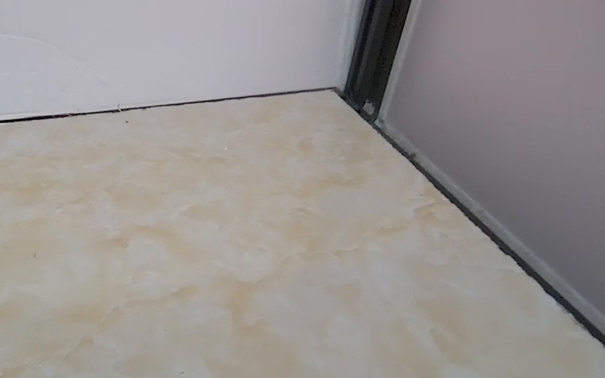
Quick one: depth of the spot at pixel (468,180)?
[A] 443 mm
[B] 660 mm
A
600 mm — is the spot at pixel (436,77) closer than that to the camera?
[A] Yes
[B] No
A
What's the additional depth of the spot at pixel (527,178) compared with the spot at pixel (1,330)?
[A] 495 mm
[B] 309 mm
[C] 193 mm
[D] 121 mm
C
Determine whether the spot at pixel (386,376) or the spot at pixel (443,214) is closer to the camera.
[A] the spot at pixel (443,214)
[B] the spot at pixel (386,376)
B
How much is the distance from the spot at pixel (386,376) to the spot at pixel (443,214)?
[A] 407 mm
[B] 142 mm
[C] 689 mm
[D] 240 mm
B
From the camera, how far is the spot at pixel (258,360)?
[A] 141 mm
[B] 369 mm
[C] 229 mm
C
